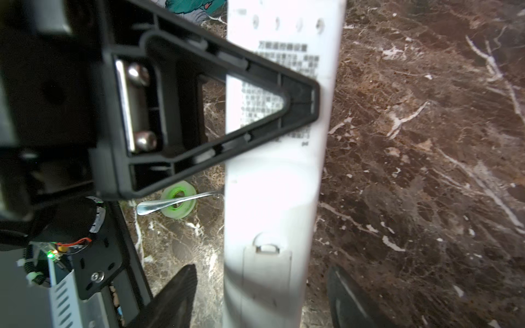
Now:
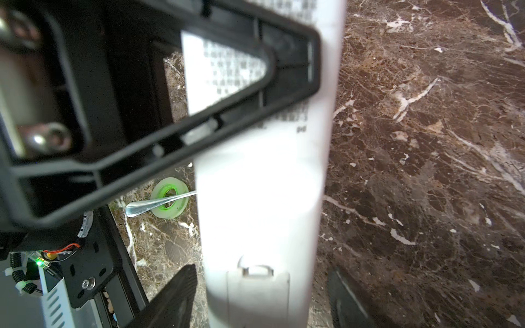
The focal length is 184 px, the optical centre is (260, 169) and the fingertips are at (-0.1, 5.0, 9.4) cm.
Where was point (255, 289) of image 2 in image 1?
[265, 263]
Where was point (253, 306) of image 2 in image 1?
[262, 278]
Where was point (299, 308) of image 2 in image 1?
[298, 282]
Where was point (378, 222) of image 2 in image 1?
[372, 229]
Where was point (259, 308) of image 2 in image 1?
[267, 280]
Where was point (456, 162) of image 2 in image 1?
[443, 177]
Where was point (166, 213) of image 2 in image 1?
[174, 213]
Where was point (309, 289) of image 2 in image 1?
[306, 269]
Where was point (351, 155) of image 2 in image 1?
[348, 167]
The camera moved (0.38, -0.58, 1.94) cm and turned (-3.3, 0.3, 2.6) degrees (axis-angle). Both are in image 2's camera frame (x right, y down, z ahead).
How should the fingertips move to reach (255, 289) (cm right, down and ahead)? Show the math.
Match in image 1: (265, 263)
Lens distortion: small
Corrected for the turn = (265, 263) rotated by (3.3, -0.3, -2.6) degrees = (268, 250)
Parallax in y = 250 - 289 = -39 px
Pixels from centre = 250 - 169 = 81 px
Depth = (focal length × move down - pixels from centre × move ahead) / parallax = (184 × (-0.58) - 81 × 1.94) / (-39) = (-106.72 - 157.14) / (-39) = -263.86 / (-39) = 6.8 cm
Right of the camera ≈ -0.2 cm
Down from the camera ≈ 4.1 cm
From the fingertips = (right, down, depth) - fingertips = (-0.2, 4.1, 6.8) - (-0.1, 5.0, 9.4) = (-0.1, -0.9, -2.6) cm
Between the fingers? no
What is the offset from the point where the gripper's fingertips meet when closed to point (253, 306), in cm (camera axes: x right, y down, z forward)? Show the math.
Match in image 1: (262, 278)
Lens distortion: small
Corrected for the turn = (262, 278) rotated by (3.3, -0.3, -2.6) degrees = (266, 264)
Parallax in y = 264 - 306 = -42 px
Pixels from centre = 264 - 169 = 95 px
Depth = (focal length × move down - pixels from centre × move ahead) / parallax = (184 × (-0.58) - 95 × 1.94) / (-42) = (-106.72 - 184.3) / (-42) = -291.02 / (-42) = 6.9 cm
Right of the camera ≈ -0.3 cm
Down from the camera ≈ 4.8 cm
From the fingertips = (right, down, depth) - fingertips = (-0.3, 4.8, 6.9) - (-0.1, 5.0, 9.4) = (-0.2, -0.2, -2.5) cm
Between the fingers? maybe
